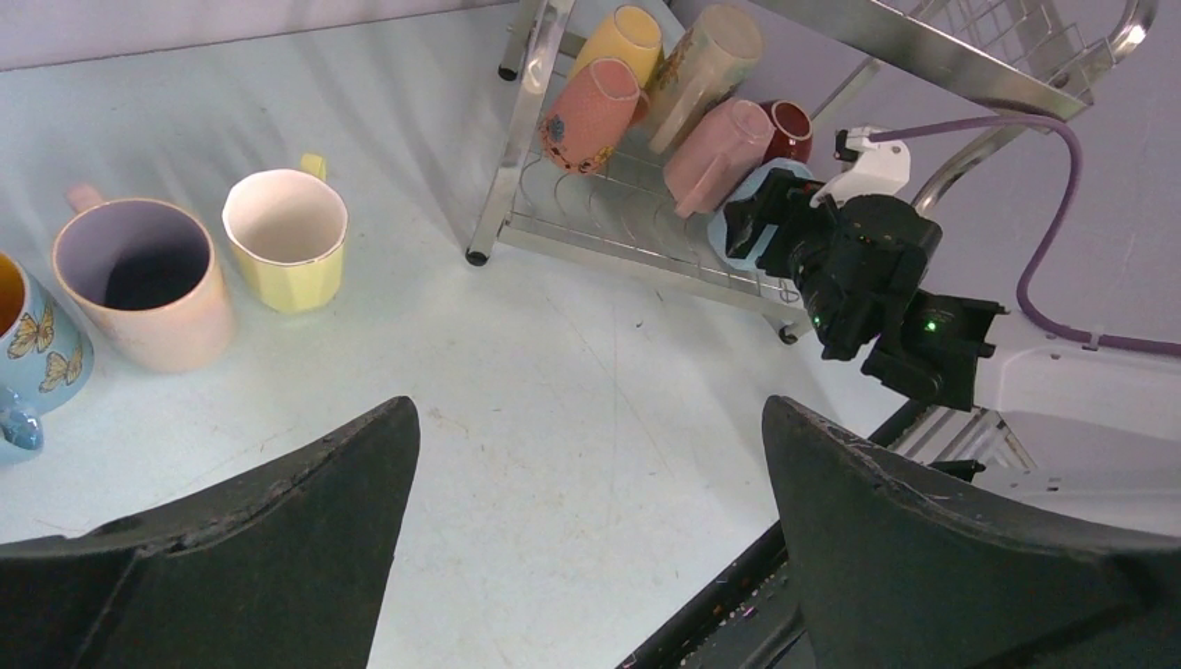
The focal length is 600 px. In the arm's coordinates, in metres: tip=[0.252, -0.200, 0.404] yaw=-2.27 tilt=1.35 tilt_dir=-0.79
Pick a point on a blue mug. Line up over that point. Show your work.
Blue mug: at (46, 358)
Where the gripper would land: (415, 557)
Gap right in the picture ~ -0.252 m
Gap up in the picture ~ 0.106 m
Picture right, in the arm's axes = (cos(yaw), sin(yaw)) = (cos(-2.27), sin(-2.27)) = (-0.644, -0.765)
Picture up, in the arm's axes = (-sin(yaw), cos(yaw)) = (0.765, -0.644)
Move = gap right * picture right + gap up * picture up = -0.252 * (-0.644, -0.765) + 0.106 * (0.765, -0.644) = (0.243, 0.125) m
New position = tip + move = (0.252, -0.200) + (0.243, 0.125) = (0.495, -0.075) m
Distance to move = sqrt(0.243**2 + 0.125**2) = 0.273 m
Lined up already (within 0.02 m)? 0.273 >= 0.02, so no
